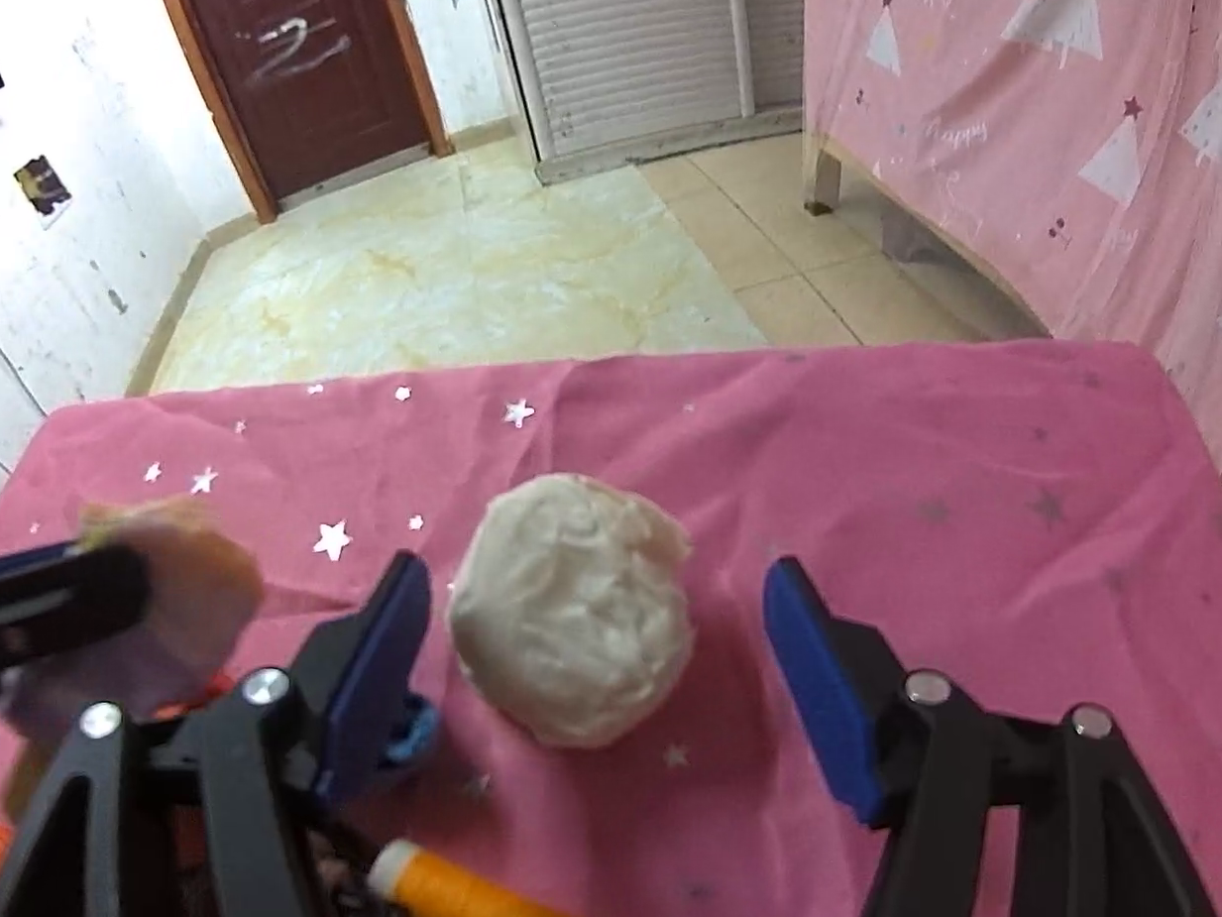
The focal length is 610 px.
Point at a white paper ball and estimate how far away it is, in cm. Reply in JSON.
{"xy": [566, 616], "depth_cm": 11.6}
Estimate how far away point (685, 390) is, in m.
0.191
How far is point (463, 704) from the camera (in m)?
0.137
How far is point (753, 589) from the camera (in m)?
0.145
